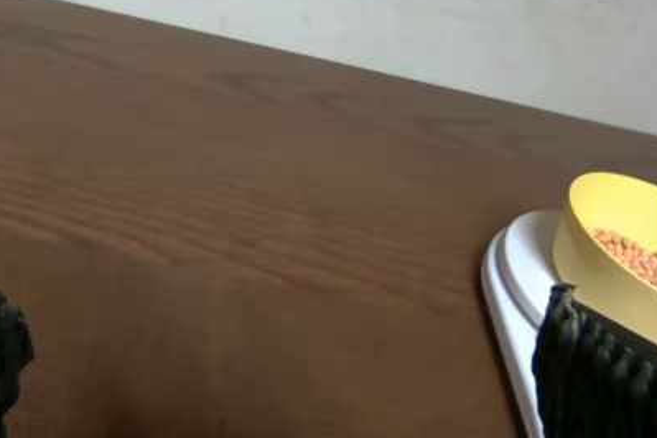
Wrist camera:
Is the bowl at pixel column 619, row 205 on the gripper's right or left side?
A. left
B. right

B.

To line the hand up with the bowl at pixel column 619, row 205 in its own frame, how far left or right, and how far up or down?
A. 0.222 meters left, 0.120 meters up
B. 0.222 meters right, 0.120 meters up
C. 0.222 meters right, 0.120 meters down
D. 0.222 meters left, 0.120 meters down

C.

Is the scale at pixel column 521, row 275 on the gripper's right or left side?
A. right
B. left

A.

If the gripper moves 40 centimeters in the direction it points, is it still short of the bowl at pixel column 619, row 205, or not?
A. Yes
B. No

B.

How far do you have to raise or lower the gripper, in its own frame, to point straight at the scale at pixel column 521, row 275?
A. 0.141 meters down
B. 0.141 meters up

A.

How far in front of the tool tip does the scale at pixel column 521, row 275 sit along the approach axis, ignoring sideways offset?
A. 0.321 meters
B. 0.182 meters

B.

